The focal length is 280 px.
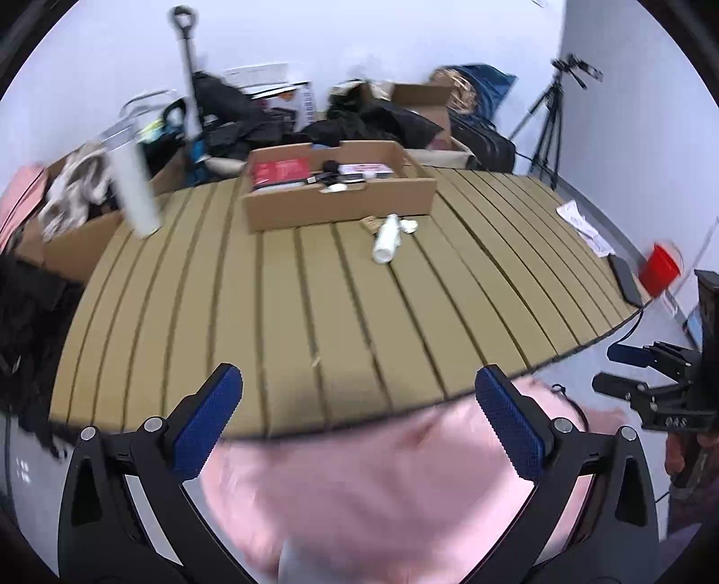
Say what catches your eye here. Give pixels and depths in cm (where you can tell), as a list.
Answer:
- shallow cardboard box (341,205): 41.4 cm
- red cup (658,269)
- tall white flask (134,192): 33.9 cm
- tripod (548,121): 86.3 cm
- slatted table (314,314): 31.4 cm
- white bottle (386,237): 37.6 cm

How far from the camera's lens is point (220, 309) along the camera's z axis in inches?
12.11

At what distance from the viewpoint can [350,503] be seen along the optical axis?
18.0 centimetres

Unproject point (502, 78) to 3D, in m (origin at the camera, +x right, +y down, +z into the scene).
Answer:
(0.588, -0.840, 0.766)

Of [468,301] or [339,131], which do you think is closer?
[468,301]

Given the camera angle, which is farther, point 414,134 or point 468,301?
point 414,134

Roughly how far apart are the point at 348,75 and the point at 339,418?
1.101m

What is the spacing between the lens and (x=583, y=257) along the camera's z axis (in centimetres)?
43.9

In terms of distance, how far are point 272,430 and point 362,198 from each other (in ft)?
1.117

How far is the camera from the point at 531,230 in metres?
0.477

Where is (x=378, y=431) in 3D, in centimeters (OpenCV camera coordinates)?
(2.0, 13.3, 22.8)

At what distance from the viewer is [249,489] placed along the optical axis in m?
0.183

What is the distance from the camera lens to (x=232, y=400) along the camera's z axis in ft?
0.314

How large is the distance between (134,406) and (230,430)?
0.126 meters

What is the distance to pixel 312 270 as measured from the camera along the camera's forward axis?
1.186 ft

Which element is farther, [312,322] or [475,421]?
[312,322]

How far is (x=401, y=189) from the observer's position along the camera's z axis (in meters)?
0.417

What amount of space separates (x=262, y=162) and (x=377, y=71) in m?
0.712
